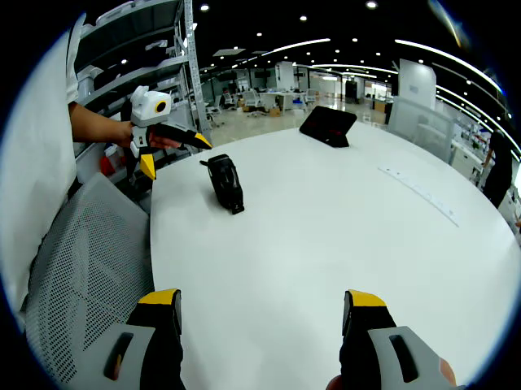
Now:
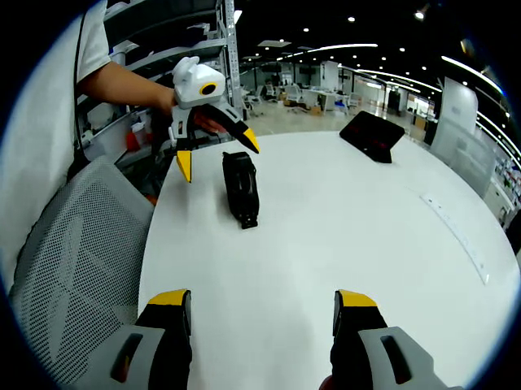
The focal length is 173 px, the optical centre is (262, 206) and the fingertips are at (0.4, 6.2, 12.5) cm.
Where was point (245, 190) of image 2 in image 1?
[230, 183]
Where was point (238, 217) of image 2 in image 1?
[227, 206]
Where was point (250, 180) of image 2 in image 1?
[233, 174]
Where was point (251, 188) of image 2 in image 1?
[235, 180]
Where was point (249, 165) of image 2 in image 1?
[230, 162]
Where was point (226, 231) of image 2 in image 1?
[220, 219]
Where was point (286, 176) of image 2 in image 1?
[259, 171]
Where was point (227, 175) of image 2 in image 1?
[213, 173]
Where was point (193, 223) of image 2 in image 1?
[190, 220]
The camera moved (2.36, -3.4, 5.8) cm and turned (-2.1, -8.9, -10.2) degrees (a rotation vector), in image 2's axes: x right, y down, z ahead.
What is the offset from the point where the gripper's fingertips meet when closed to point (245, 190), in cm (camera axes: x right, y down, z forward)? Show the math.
Same point in image 1: (230, 183)
Lens distortion: small
Without the rotation = (230, 183) rotated by (2.1, 8.9, 10.2) degrees = (262, 174)
Parallax in x = 262 − 245 = 17 px
Pixels from centre = 262 − 262 = 0 px
Depth = (focal length × move right − pixels from centre × move ahead) ÷ parallax = (173 × 2.36 − 0 × 5.8) ÷ 17 = (408.28 − 0) ÷ 17 = 408.28 ÷ 17 = 24.0 cm
Right of the camera = (x − centre x) × depth ÷ focal length = (245 − 262) × 24.0 ÷ 173 = -2.4 cm
Down from the camera = (y − centre y) × depth ÷ focal length = (190 − 206) × 24.0 ÷ 173 = -2.2 cm
From the fingertips = (right, down, depth) − fingertips = (-2.4, -2.2, 24.0) − (0.4, 6.2, 12.5) = (-2.8, -8.4, 11.5) cm
Between the fingers? no
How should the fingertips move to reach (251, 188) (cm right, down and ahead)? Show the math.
Same point in image 1: (235, 180)
Lens distortion: small
Without the rotation = (235, 180) rotated by (2.1, 8.9, 10.2) degrees = (267, 172)
Parallax in x = 267 − 251 = 16 px
Pixels from centre = 267 − 262 = 5 px
Depth = (focal length × move right − pixels from centre × move ahead) ÷ parallax = (173 × 2.36 − 5 × 5.8) ÷ 16 = (408.28 − 29) ÷ 16 = 379.28 ÷ 16 = 23.7 cm
Right of the camera = (x − centre x) × depth ÷ focal length = (251 − 262) × 23.7 ÷ 173 = -1.5 cm
Down from the camera = (y − centre y) × depth ÷ focal length = (188 − 206) × 23.7 ÷ 173 = -2.5 cm
From the fingertips = (right, down, depth) − fingertips = (-1.5, -2.5, 23.7) − (0.4, 6.2, 12.5) = (-1.9, -8.7, 11.2) cm
Between the fingers? no
